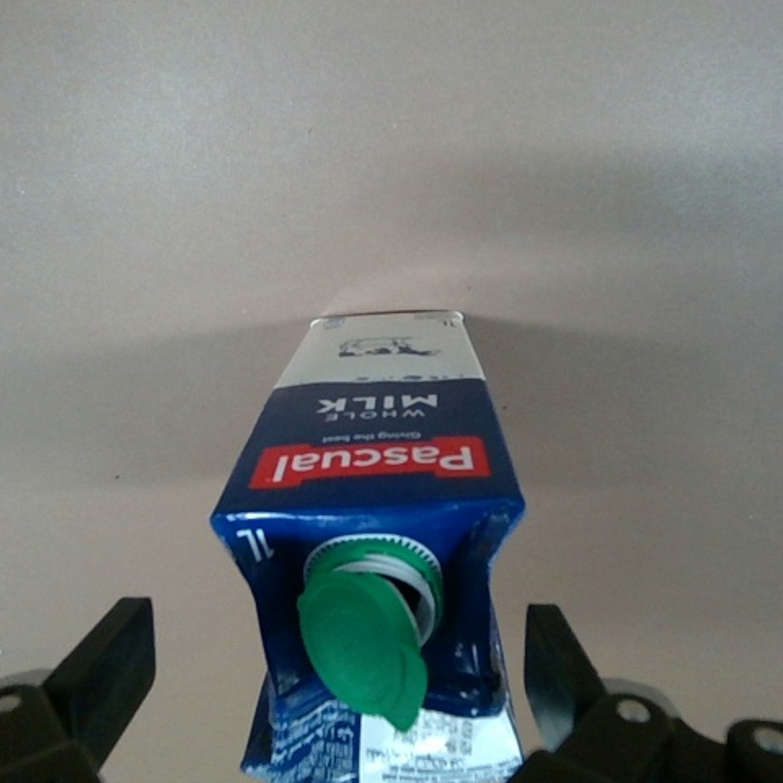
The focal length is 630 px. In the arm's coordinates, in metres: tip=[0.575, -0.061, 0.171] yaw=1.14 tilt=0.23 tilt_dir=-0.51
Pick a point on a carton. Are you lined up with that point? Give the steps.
Carton: at (376, 464)
Spot straight below the gripper: (340, 637)
Error right in the image: about 0.010 m
Error up in the image: about 0.048 m
Image right, in the arm's axes = (cos(yaw), sin(yaw)) = (cos(1.14), sin(1.14)) = (0.418, 0.909)
Image up, in the arm's axes = (-sin(yaw), cos(yaw)) = (-0.909, 0.418)
Move = error right * image right + error up * image up = 0.010 * (0.418, 0.909) + 0.048 * (-0.909, 0.418) = (-0.039, 0.029) m
Target = tip + move = (0.575, -0.061) + (-0.039, 0.029) = (0.536, -0.032) m
Distance to move = sqrt((-0.039)^2 + 0.029^2) = 0.049 m
Lined up (within 0.02 m)? 0.049 >= 0.02, so no
